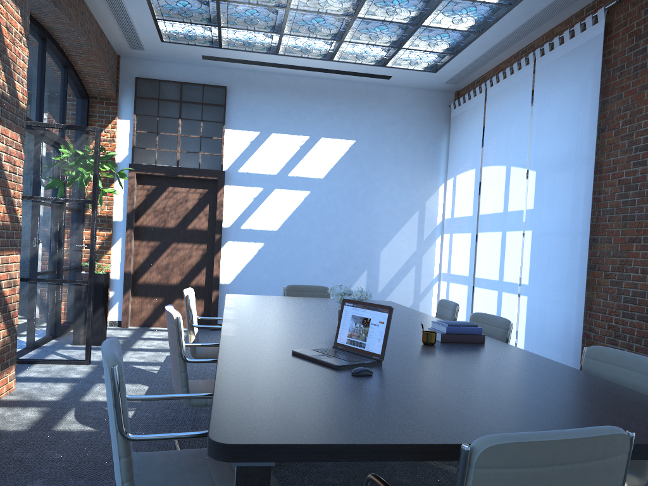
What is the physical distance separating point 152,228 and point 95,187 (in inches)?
108

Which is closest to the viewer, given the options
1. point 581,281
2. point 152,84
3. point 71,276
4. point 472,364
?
point 472,364

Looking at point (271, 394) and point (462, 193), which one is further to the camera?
point (462, 193)

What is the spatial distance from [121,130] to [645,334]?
7.21 meters

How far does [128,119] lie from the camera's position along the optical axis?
8.31 metres

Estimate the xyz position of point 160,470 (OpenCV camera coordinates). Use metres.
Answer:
(-0.67, 0.84, 2.31)

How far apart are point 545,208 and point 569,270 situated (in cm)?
85

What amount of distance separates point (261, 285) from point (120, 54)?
13.0 ft

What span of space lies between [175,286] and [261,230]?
1.57 meters

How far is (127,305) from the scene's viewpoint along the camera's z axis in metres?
8.33

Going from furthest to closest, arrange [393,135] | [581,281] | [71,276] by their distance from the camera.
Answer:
[393,135] → [71,276] → [581,281]

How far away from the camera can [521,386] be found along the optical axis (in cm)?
239

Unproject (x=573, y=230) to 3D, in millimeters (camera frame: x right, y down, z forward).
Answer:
(2499, -349, 5628)

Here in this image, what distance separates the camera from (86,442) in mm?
3665

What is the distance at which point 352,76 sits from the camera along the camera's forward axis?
8.57 m

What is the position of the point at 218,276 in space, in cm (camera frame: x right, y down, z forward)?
(-160, 16, 853)

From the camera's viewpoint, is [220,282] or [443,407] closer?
[443,407]

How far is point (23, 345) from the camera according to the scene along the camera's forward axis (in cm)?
575

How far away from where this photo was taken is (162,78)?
8.37m

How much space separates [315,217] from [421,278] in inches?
79.1

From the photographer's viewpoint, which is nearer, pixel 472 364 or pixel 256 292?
pixel 472 364

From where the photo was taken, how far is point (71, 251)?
579 centimetres

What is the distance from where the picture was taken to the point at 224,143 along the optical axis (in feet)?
28.0
